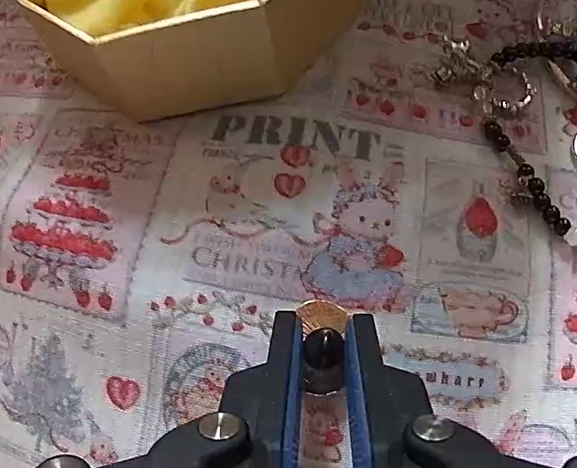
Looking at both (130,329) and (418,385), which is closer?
(418,385)

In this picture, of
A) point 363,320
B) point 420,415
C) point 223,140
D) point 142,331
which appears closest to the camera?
point 420,415

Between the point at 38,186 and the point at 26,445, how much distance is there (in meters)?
0.086

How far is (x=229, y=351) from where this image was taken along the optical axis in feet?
0.451

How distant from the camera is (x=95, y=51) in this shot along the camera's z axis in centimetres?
13.4

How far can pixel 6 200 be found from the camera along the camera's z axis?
158 mm

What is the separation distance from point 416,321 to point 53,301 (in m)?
0.109

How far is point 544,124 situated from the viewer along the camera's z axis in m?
0.161

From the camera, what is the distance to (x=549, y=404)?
0.425ft

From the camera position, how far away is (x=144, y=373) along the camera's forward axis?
0.454 feet

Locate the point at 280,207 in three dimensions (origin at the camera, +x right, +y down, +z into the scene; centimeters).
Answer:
(-0.2, -0.8, 15.0)

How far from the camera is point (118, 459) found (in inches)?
5.20

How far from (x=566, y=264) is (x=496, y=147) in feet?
0.148

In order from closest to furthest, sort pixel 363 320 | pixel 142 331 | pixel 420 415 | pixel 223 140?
pixel 420 415, pixel 363 320, pixel 142 331, pixel 223 140

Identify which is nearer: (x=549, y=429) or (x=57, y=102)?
(x=549, y=429)

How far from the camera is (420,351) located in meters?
0.138

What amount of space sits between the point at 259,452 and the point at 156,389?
6.7cm

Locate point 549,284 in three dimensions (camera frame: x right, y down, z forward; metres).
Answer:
(0.079, 0.016, 0.141)

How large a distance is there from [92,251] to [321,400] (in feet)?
0.261

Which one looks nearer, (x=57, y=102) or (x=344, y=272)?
(x=344, y=272)

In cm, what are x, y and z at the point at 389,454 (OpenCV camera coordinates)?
(1.6, 3.6, 7.7)

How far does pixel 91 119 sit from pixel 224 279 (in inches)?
3.13

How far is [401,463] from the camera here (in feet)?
0.248
